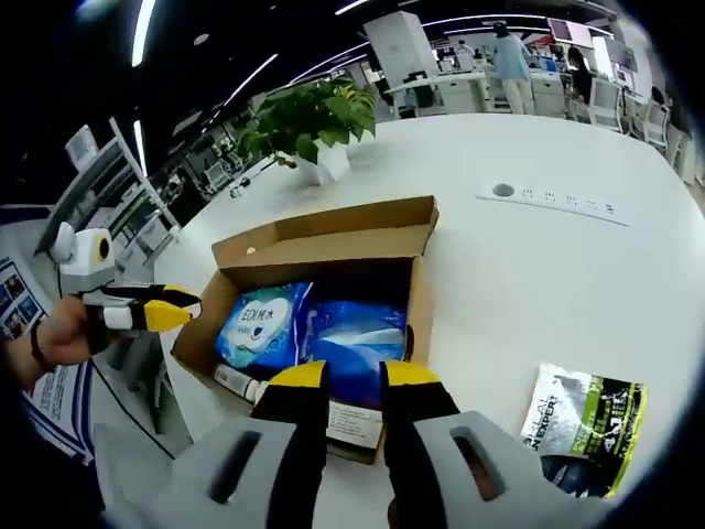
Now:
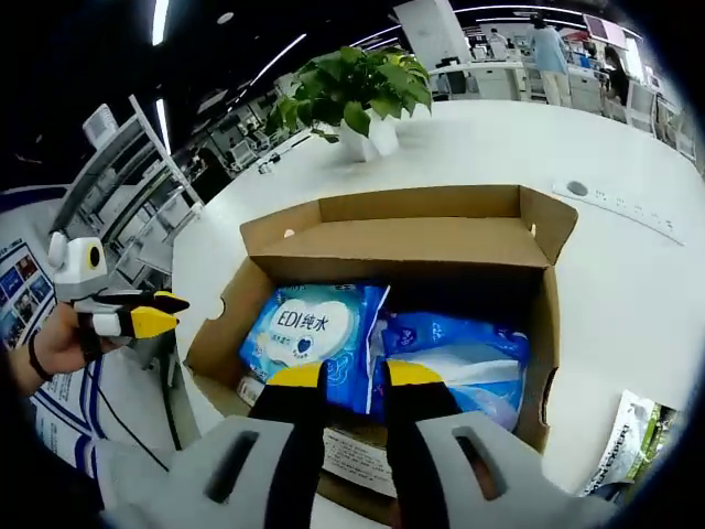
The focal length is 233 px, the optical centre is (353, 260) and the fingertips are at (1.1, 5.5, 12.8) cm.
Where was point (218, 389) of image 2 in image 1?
[198, 376]
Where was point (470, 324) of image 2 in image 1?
[374, 307]
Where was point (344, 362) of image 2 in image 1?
[283, 339]
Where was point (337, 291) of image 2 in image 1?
[281, 290]
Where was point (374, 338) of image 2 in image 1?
[307, 323]
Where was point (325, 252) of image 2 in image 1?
[271, 262]
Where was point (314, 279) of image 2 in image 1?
[267, 283]
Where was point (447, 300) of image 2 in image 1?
[356, 290]
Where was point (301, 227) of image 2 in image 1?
[261, 245]
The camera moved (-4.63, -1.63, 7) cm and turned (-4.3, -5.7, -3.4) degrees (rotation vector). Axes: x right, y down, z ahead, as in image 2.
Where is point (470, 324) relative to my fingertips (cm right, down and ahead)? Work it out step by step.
Match in image 1: (374, 307)
Lens distortion: too large to triangulate
Depth ≈ 13.6 cm
Right of the camera ≈ 7.8 cm
Down from the camera ≈ 4.2 cm
Offset = (right, down, depth) − fingertips = (7.8, 4.2, 13.6) − (1.1, 5.5, 12.8) = (6.7, -1.3, 0.8) cm
Between the fingers? no
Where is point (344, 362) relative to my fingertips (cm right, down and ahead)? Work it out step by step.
Match in image 1: (283, 339)
Lens distortion: small
With the camera's turn undone = (283, 339) rotated by (4.3, 5.7, 3.4) degrees = (305, 315)
Disparity in y = 315 − 362 = -47 px
Pixels from centre = 315 − 260 = 55 px
Depth = (focal length × move down − pixels from centre × move ahead) ÷ disparity = (233 × (-1.63) − 55 × 7) ÷ (-47) = (-379.79 − 385) ÷ (-47) = -764.79 ÷ (-47) = 16.3 cm
Right of the camera ≈ -0.7 cm
Down from the camera ≈ 7.6 cm
Offset = (right, down, depth) − fingertips = (-0.7, 7.6, 16.3) − (1.1, 5.5, 12.8) = (-1.8, 2.1, 3.5) cm
Between the fingers? no
